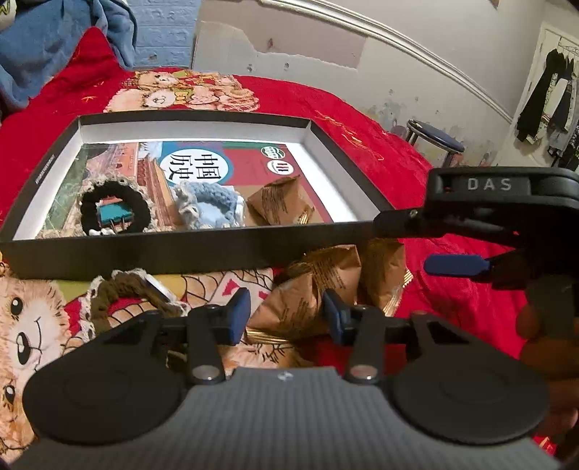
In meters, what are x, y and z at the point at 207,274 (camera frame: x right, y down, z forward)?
(-0.053, 0.030, 0.176)

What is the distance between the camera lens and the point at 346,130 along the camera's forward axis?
0.46 meters

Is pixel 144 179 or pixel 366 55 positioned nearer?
pixel 144 179

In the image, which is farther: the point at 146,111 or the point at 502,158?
the point at 502,158

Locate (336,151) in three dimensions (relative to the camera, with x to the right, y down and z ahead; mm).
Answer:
(60, -92, 305)

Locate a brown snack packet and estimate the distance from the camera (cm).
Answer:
[280,201], 20.7 cm

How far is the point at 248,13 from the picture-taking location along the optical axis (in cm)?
72.5

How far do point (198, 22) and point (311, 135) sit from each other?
0.75 meters

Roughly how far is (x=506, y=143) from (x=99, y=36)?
307.8cm

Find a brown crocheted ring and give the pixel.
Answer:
[126, 293]

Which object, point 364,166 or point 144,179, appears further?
point 364,166

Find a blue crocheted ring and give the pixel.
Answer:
[210, 208]

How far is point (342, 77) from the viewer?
1037mm

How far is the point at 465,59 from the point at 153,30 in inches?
66.08

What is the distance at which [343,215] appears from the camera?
262 millimetres

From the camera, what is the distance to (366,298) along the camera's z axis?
188mm

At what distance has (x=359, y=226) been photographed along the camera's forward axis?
197 millimetres

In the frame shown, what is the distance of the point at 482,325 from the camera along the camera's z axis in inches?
7.44

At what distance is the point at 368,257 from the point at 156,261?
0.15 meters

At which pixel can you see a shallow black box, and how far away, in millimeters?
(152,251), 149 millimeters

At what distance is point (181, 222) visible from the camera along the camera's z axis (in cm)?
20.1

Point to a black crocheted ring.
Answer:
(114, 208)
